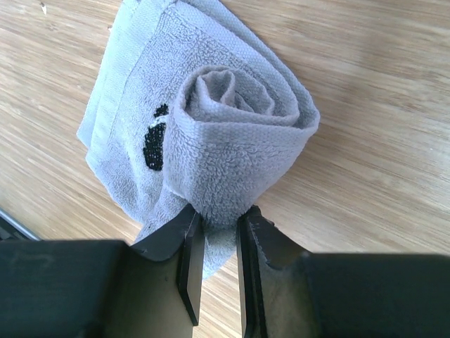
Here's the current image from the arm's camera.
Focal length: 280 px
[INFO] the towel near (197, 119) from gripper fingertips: 2.1in
